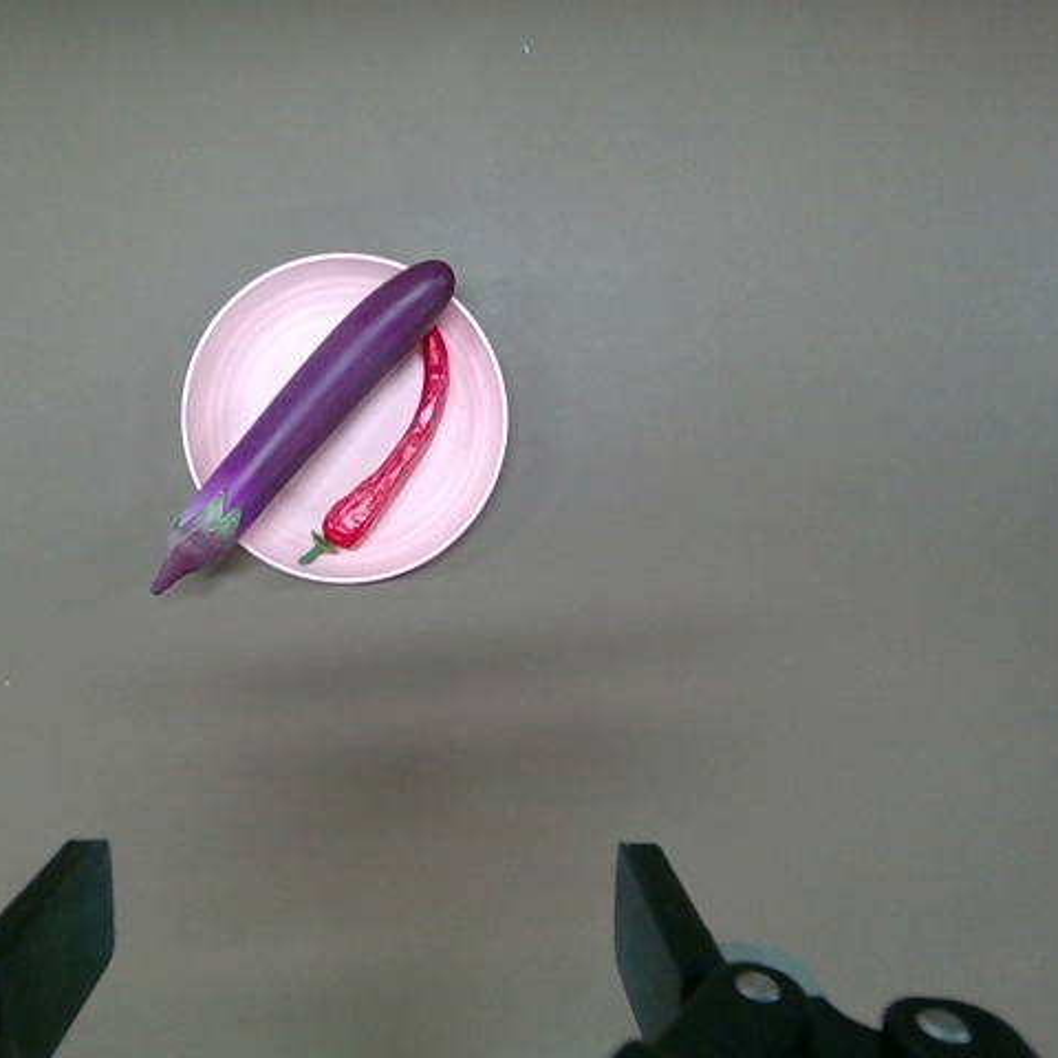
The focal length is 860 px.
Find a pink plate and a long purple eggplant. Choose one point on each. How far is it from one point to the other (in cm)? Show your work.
Pink plate: pixel (278, 318), depth ~ 52.4 cm
Long purple eggplant: pixel (386, 325), depth ~ 46.8 cm
Difference across the image ~ 7.1 cm
Depth difference = 52.4 - 46.8 = 5.6 cm
Straight-line distance = sqrt(difference across the image**2 + depth difference**2) = sqrt(7.1**2 + 5.6**2) = 9.0 cm
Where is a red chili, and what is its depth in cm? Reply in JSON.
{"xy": [349, 523], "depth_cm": 51.7}
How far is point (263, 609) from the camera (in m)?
0.549
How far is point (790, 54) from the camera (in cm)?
50.7
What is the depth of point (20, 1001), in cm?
11.7
